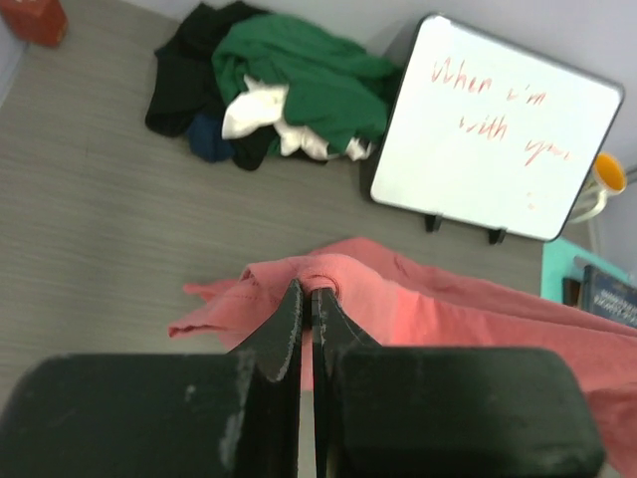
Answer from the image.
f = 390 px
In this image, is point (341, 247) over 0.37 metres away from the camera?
yes
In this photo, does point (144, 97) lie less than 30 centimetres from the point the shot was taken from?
no
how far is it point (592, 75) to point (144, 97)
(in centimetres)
approx 73.8 centimetres
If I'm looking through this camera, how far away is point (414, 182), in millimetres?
660 millimetres or so.
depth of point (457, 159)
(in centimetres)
Estimated at 66.1 centimetres.
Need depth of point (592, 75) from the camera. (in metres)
0.659 metres, roughly.
